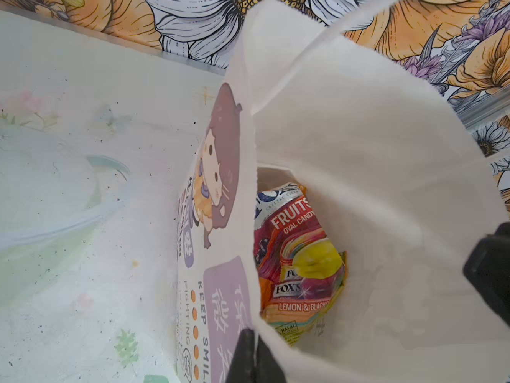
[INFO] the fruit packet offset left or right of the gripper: right: 43 mm
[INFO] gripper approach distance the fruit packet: 114 mm
